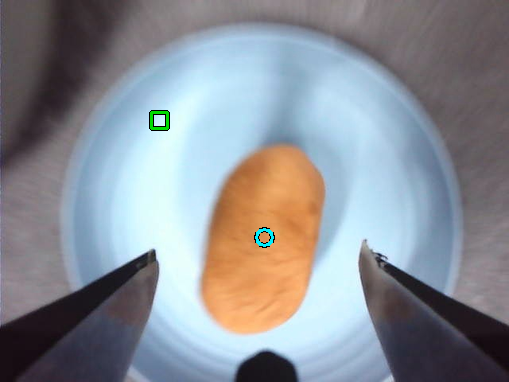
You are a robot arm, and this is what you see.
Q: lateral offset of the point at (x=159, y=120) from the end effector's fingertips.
Left by 54 millimetres
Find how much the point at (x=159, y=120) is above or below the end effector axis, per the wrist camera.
Up by 38 millimetres
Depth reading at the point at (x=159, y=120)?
194 millimetres
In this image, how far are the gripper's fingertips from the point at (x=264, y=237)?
17 millimetres
